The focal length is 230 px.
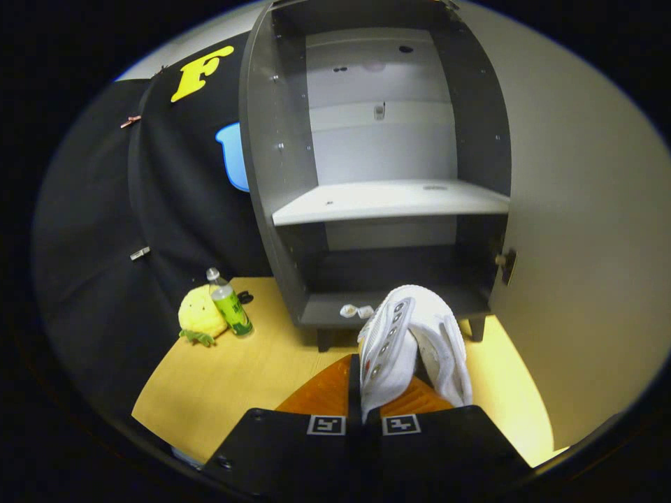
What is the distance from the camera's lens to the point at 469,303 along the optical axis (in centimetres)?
32.9

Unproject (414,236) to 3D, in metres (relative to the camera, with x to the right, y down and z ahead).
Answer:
(0.198, -0.045, 0.555)

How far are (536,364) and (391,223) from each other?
18.35 inches

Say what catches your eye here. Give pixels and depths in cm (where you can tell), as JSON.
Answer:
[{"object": "open grey shoe cabinet", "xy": [388, 203], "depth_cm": 28.5}, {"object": "white lace-up sneaker", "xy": [406, 341]}]

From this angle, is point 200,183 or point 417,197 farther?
point 200,183

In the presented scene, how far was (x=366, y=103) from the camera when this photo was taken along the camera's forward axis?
417 millimetres

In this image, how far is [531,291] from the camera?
7.82 inches

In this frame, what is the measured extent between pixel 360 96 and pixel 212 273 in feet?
1.840

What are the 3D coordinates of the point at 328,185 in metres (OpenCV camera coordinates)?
(-0.020, -0.175, 0.510)

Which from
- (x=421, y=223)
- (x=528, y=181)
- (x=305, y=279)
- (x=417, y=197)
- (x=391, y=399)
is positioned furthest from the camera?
(x=421, y=223)

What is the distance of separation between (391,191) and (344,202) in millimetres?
95

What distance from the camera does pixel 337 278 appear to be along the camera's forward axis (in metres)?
0.477

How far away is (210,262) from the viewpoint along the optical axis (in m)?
0.752

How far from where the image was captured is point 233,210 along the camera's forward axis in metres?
0.657

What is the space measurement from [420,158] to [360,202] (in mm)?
275

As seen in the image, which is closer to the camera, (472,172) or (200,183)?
(472,172)

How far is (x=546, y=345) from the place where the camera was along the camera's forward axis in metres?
0.149

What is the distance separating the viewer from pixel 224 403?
1.032 ft
